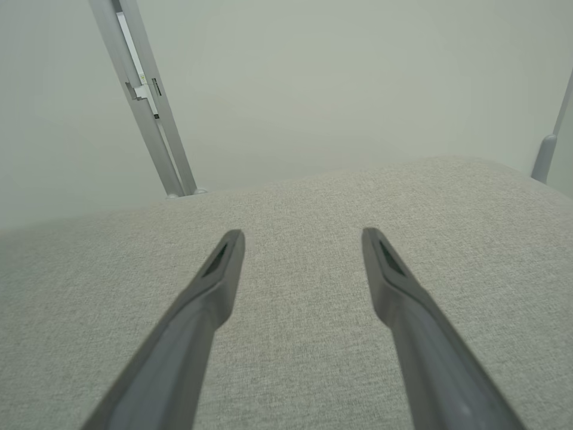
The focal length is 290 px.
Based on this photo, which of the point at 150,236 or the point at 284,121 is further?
the point at 284,121

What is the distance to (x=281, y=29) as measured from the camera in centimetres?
57.8

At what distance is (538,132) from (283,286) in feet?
2.823

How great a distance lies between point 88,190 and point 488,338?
0.821 m

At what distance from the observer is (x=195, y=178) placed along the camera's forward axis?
2.390 feet

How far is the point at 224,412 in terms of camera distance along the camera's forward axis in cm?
17.0

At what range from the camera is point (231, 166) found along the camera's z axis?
2.359ft

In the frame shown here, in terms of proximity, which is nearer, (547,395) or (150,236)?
(547,395)

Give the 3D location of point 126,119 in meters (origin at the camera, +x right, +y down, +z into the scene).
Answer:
(-0.347, -0.208, 0.642)

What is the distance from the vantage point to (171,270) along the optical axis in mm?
277

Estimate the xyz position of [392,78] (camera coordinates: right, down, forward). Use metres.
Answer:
(0.234, -0.300, 0.642)

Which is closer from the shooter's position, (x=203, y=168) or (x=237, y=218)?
(x=237, y=218)

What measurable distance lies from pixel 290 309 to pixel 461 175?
0.298 meters

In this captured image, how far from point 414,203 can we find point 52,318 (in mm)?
362

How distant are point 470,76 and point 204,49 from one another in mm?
585

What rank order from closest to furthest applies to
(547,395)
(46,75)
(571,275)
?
(547,395), (571,275), (46,75)

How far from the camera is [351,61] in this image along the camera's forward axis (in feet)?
2.029

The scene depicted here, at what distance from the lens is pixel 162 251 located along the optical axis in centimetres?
30.5

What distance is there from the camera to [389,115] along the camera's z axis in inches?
26.90

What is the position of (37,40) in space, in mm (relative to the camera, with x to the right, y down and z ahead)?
(-477, -336, 554)

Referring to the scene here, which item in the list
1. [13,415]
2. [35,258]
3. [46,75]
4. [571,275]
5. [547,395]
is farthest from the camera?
[46,75]

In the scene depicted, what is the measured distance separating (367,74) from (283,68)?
0.182m

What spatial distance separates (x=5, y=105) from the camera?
60.6 cm
